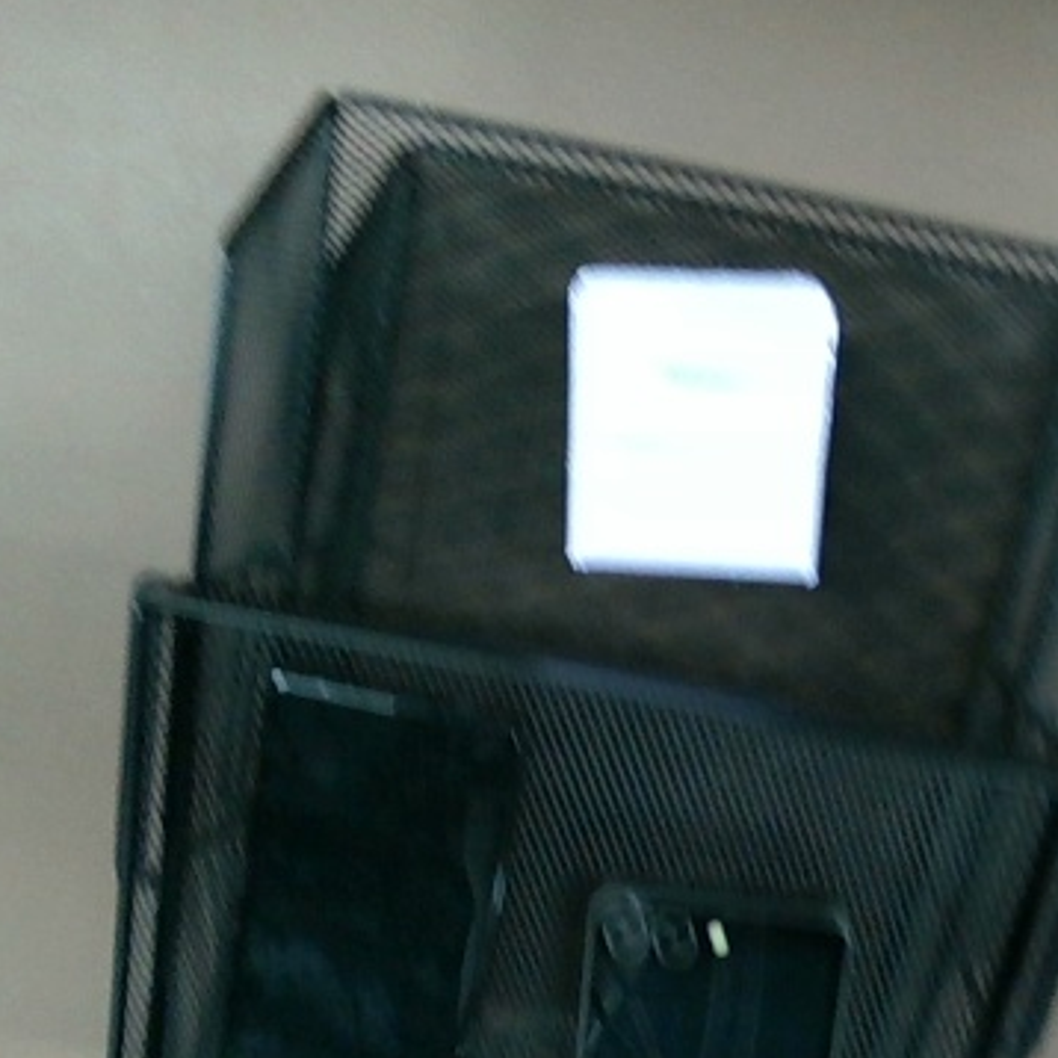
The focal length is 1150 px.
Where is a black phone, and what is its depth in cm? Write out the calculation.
Location: (713, 988)
Edges: (584, 1012), (837, 1037)
Size in the image = √((837 - 584)² + (1037 - 1012)²) = 254 px
Actual size ≈ 7.0 cm
Distance from the camera = focal length · actual size / size in the image = 1150 · 7.0 / 254 = 31.7 cm
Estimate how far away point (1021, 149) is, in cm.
38.7
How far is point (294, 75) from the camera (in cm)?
38.8
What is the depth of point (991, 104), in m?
0.384
